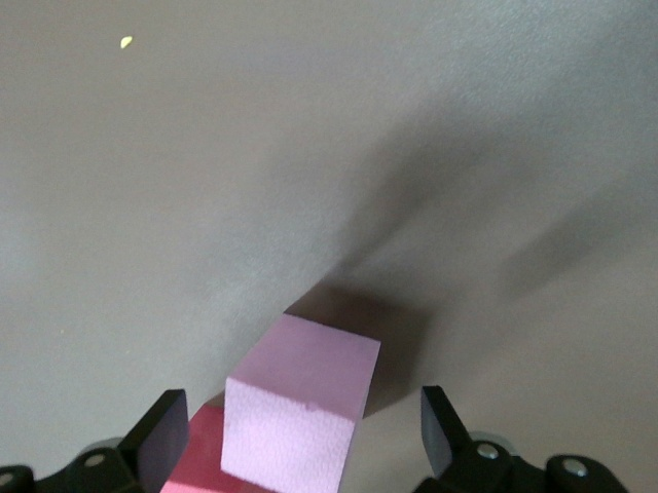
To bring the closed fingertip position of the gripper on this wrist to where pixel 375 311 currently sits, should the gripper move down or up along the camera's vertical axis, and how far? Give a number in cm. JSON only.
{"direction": "up", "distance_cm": 2.5}

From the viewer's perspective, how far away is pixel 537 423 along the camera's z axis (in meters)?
0.210

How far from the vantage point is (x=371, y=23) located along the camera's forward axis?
0.168 metres

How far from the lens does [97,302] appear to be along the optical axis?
10.69 inches

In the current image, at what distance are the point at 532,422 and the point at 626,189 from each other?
128 mm

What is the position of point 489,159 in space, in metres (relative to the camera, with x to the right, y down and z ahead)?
(0.069, -0.039, 0.173)

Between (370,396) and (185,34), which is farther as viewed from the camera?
(370,396)

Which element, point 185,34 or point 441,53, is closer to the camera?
point 441,53

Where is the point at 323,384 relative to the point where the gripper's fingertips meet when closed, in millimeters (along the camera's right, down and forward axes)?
(7, 3, 18)

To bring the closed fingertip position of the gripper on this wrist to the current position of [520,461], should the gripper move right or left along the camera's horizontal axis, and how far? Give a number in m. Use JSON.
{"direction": "right", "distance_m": 0.062}

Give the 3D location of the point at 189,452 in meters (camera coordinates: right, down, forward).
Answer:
(-0.086, 0.124, 0.239)

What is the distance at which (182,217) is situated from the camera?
0.749 feet

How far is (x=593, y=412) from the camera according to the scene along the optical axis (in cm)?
19.9

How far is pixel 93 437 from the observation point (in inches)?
12.92

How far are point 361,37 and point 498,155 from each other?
0.078 meters

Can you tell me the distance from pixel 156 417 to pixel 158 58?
0.171 m

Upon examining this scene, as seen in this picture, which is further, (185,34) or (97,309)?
(97,309)

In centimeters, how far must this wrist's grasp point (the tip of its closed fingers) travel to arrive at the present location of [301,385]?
1.6

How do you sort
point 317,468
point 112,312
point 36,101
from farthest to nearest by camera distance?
point 112,312 > point 36,101 > point 317,468

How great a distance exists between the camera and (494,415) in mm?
215

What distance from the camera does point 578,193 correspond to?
0.168 metres

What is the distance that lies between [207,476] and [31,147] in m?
0.223

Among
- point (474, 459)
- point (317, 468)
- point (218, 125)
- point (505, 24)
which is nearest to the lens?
point (474, 459)

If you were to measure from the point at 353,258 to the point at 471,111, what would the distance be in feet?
0.292

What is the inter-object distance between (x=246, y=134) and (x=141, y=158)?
2.68 inches

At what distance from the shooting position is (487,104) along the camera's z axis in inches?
6.56

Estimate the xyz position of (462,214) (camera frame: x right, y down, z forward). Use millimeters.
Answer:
(61, -16, 185)
